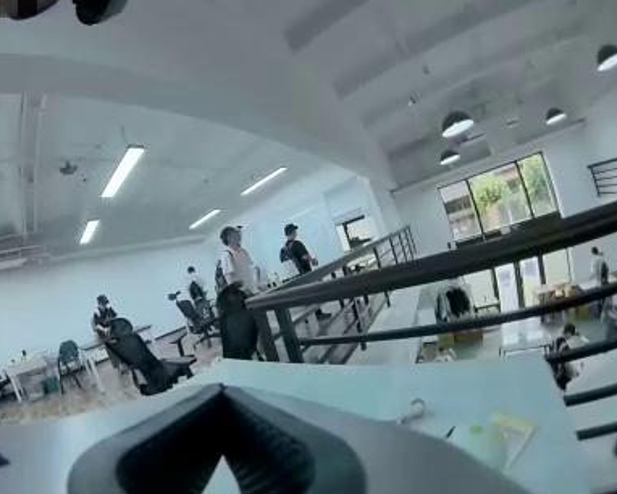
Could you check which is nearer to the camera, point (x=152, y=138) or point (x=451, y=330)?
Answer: point (x=451, y=330)
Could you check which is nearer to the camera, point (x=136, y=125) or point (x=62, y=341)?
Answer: point (x=136, y=125)
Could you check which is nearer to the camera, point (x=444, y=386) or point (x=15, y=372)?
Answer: point (x=444, y=386)
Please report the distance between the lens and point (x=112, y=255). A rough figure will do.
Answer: 4.4 m
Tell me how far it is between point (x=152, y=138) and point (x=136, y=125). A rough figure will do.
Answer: 0.4 m
